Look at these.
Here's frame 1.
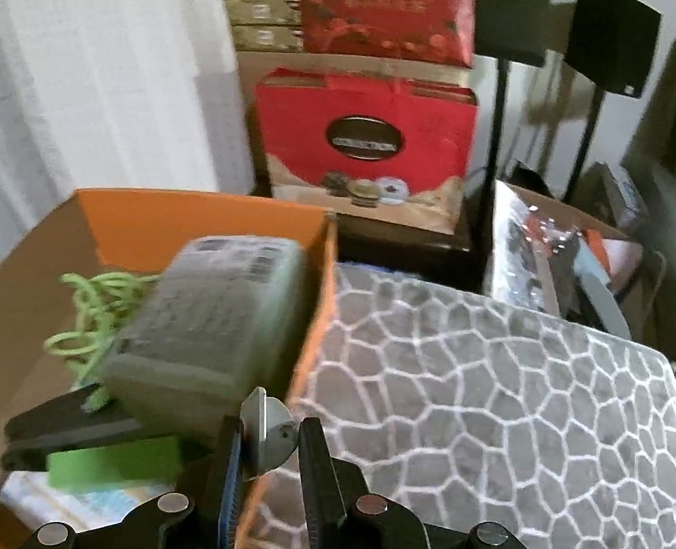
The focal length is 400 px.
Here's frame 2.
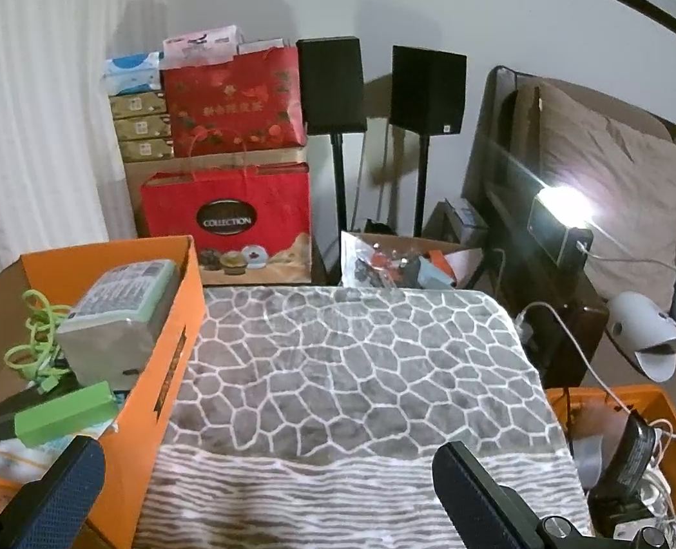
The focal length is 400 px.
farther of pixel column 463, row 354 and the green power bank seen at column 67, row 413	pixel column 463, row 354
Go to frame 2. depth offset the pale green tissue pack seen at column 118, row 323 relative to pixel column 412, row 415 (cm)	-4.7
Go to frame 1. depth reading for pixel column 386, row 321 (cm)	30.7
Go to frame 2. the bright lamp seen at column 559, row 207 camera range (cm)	62.3
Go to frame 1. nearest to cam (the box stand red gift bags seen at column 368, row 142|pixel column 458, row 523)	pixel column 458, row 523
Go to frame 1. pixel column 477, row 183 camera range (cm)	107.3
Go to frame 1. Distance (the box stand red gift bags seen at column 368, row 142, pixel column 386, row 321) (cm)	35.9
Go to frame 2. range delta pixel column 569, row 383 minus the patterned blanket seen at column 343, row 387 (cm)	22.1
